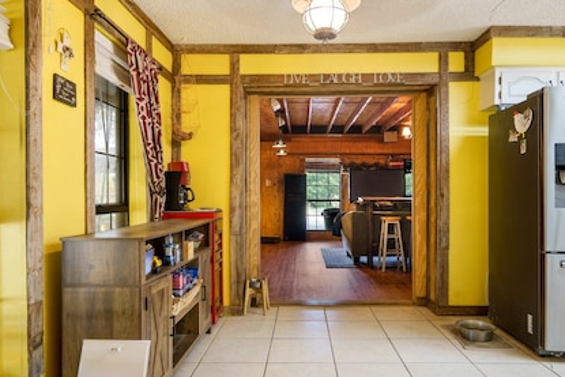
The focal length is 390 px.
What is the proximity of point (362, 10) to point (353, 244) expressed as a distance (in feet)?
14.0

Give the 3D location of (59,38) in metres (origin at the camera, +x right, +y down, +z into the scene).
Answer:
(-1.19, -0.80, 2.13)

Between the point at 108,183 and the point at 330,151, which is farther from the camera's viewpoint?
the point at 330,151

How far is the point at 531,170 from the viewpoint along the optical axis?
9.23 ft

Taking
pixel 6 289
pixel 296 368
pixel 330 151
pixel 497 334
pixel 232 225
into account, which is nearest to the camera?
pixel 6 289

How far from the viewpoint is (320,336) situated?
3.17 meters

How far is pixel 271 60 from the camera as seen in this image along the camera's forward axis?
388cm

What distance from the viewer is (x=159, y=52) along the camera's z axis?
362cm

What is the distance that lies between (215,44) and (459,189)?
2.81 m

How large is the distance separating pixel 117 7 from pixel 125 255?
6.15 feet

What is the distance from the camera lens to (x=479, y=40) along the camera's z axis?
360 centimetres

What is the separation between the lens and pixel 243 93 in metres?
3.95

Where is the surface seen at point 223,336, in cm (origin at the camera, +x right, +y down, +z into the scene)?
(-48, 123, 322)

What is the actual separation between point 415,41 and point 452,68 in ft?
1.48

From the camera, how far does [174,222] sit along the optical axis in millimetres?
2927

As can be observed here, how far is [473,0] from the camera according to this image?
2911mm

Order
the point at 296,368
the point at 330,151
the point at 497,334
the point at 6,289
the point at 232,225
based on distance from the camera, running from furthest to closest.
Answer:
the point at 330,151, the point at 232,225, the point at 497,334, the point at 296,368, the point at 6,289

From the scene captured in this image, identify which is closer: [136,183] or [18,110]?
[18,110]

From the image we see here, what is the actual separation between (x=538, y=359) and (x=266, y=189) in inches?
305

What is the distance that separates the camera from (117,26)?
2789 millimetres

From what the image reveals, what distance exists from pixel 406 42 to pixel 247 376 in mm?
3275

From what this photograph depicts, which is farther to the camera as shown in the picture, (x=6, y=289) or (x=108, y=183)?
(x=108, y=183)

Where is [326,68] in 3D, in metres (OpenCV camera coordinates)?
(0.44, -1.19, 3.84)
